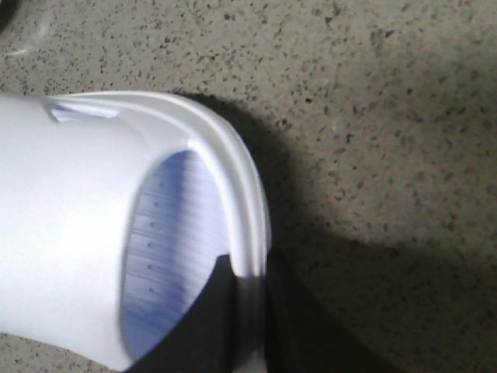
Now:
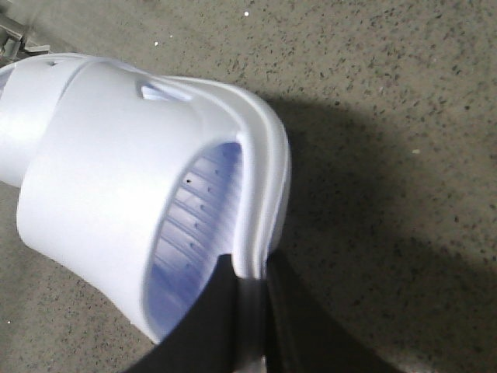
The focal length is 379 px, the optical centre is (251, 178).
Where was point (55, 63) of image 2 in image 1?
out of view
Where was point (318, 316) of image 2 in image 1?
on the gripper
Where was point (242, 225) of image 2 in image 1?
moved
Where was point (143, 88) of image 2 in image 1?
moved
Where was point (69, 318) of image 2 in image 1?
out of view
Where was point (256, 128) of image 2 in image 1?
moved
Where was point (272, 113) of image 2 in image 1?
moved
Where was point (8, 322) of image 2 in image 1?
out of view
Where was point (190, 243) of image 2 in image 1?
moved
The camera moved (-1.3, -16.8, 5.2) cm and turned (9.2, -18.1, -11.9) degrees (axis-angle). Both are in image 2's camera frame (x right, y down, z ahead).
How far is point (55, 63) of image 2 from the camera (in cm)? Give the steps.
Same point in image 1: out of view, so can't triangulate
Estimated depth ≈ 17.6 cm
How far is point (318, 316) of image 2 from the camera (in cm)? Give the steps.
Same point in image 1: it moves with the camera, so can't triangulate
Estimated depth ≈ 7.8 cm
